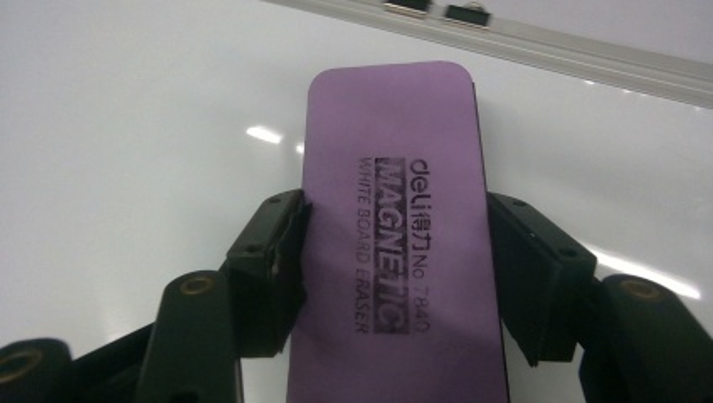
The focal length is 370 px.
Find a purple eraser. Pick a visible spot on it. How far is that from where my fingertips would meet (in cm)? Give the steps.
Where the fingertips would meet: at (384, 222), depth ≈ 11.2 cm
Purple eraser: at (397, 340), depth ≈ 7.7 cm
Ahead = object depth − fingertip depth = 7.7 − 11.2 = -3.5 cm
Right of the fingertips ≈ 0.0 cm
Down from the fingertips ≈ 2.3 cm
Total distance = √(ahead² + right² + down²) = √((-3.5)² + 0.0² + 2.3²) = 4.2 cm
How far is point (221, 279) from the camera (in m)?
0.07
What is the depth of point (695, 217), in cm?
11.6
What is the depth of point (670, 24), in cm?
15.0
